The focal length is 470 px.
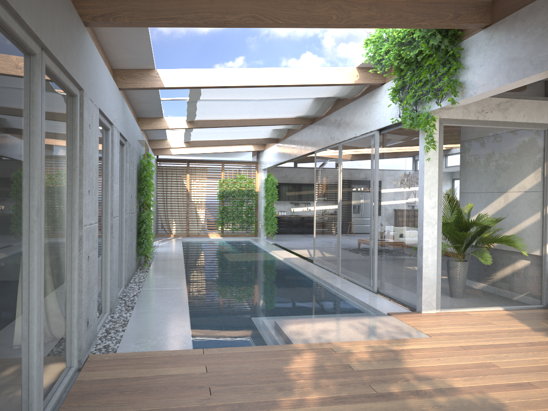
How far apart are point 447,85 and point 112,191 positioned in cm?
436

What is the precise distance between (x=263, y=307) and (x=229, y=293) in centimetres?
120

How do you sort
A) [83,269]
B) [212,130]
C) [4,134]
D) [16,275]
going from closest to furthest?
[4,134] → [16,275] → [83,269] → [212,130]

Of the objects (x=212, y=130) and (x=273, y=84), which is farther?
(x=212, y=130)

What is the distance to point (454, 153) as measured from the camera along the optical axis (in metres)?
6.56

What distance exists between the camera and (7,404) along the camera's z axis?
2596 millimetres

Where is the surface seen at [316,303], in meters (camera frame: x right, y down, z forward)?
(0.65, 1.52, 7.36)

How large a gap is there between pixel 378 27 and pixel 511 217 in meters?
3.57

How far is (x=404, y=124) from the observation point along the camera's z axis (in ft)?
22.5

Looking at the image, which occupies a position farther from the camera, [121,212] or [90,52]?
[121,212]

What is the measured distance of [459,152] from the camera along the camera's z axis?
6570mm

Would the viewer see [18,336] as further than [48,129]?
No

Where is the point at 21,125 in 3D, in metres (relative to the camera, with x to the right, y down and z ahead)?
(-1.48, -0.47, 2.78)

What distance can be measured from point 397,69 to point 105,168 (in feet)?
13.9

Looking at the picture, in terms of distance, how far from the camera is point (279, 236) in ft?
65.9

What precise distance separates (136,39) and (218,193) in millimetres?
13854

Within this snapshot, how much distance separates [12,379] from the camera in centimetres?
266

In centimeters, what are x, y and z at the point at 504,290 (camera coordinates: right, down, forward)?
(327, 121, 674)

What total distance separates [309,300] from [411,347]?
279 centimetres

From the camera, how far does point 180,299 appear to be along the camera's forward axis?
23.5ft

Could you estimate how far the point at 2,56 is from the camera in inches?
97.1

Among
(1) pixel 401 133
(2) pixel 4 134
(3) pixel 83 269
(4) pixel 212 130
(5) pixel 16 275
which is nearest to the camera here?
(2) pixel 4 134

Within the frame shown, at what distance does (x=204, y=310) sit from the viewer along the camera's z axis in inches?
268
